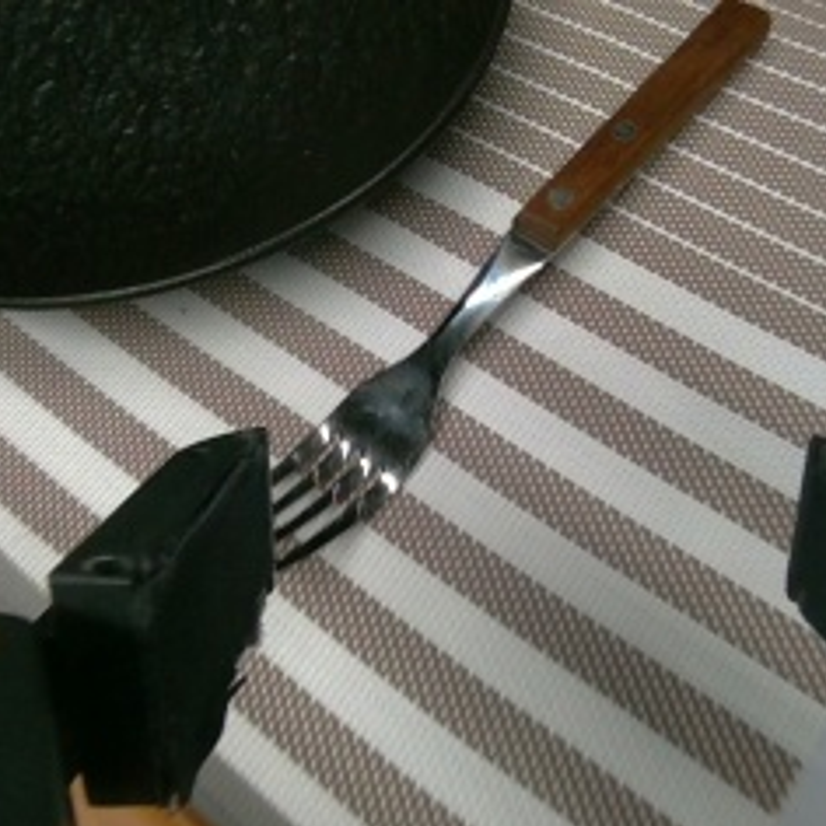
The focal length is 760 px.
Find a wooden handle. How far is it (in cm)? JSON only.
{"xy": [684, 85], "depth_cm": 19.9}
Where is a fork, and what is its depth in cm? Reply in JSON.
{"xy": [341, 470], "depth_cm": 17.2}
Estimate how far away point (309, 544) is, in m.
0.166
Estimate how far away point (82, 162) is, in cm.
20.6
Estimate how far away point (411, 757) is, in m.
0.147
